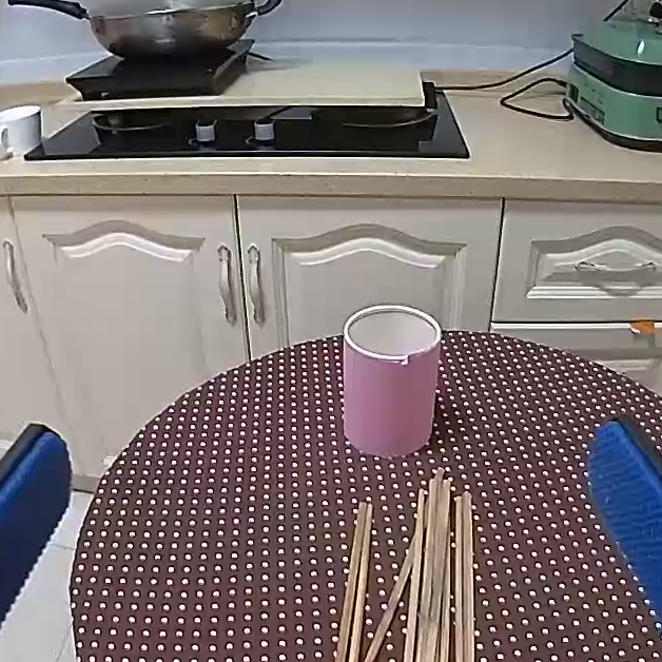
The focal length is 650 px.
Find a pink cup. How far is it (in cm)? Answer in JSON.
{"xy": [387, 374], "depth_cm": 50.0}
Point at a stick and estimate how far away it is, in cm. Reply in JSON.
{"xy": [364, 522], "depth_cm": 46.6}
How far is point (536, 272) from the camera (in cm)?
98.3
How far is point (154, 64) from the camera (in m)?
1.098
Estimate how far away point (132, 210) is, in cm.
98.9
